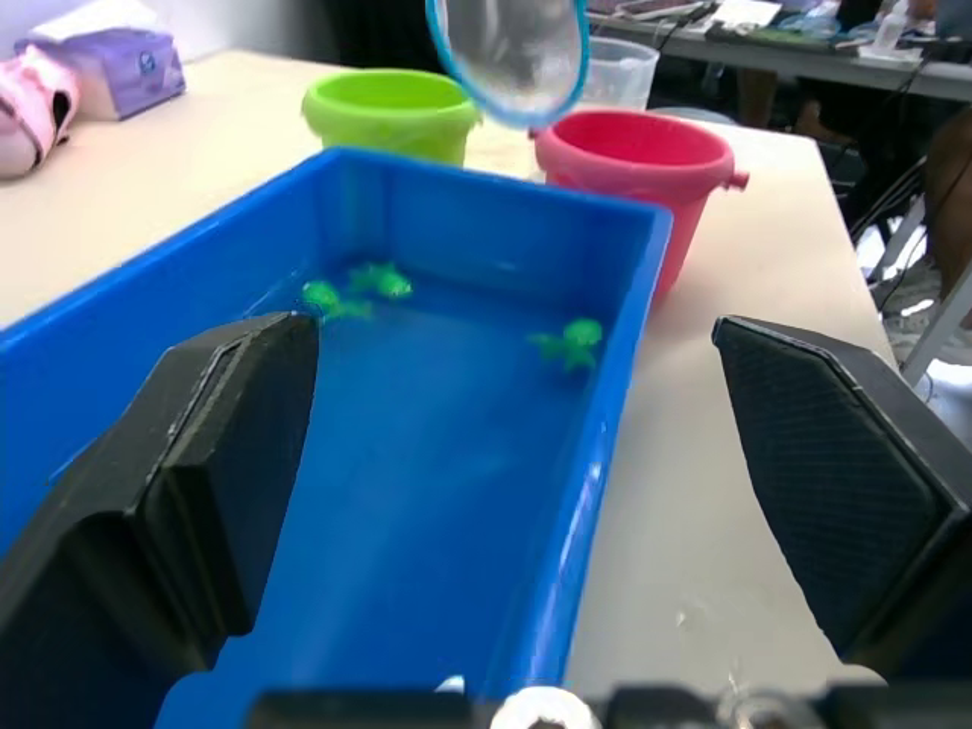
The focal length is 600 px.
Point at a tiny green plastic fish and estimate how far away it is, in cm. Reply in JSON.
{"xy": [380, 280], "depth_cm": 33.6}
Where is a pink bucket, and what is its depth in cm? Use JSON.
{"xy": [579, 163], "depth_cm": 30.5}
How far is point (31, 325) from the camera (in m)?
0.185
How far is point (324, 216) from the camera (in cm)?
31.9
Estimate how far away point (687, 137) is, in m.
0.365
